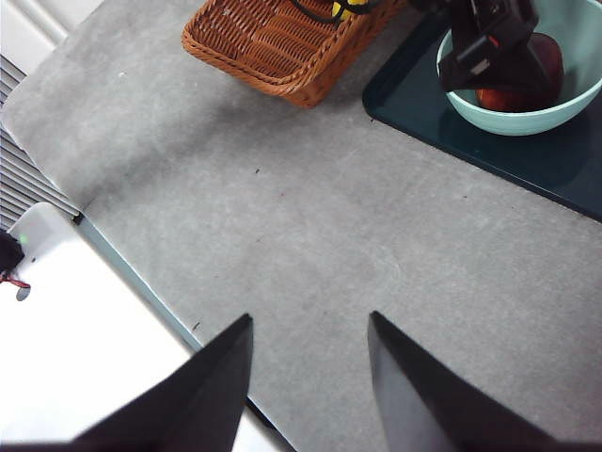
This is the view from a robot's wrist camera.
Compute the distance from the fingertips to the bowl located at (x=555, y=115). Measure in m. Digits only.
0.250
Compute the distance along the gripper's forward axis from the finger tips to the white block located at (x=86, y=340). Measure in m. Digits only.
0.234
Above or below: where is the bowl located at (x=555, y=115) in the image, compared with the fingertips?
above
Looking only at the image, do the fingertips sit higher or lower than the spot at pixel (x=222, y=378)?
higher
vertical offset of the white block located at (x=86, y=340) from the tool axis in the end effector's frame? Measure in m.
down by 0.177
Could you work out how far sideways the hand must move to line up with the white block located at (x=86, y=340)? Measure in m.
left by 0.211
